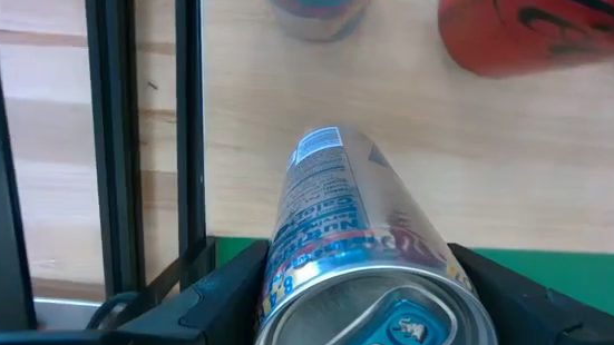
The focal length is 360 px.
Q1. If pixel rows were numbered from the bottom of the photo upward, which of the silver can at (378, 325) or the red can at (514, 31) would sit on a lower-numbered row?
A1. the silver can

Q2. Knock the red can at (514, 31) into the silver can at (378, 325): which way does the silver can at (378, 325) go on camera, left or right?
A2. left

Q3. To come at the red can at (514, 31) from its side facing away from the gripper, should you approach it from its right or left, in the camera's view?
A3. right

